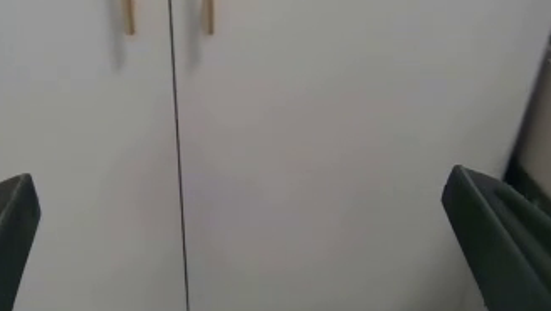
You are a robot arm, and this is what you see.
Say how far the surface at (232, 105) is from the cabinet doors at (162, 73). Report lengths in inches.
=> 3.5 in
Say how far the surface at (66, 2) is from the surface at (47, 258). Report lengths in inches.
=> 14.0 in
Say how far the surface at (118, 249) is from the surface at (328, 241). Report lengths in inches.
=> 11.5 in
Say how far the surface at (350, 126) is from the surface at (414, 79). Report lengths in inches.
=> 3.4 in
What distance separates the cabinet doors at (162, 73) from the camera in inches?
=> 24.1 in
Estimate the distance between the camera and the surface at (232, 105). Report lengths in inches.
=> 25.3 in
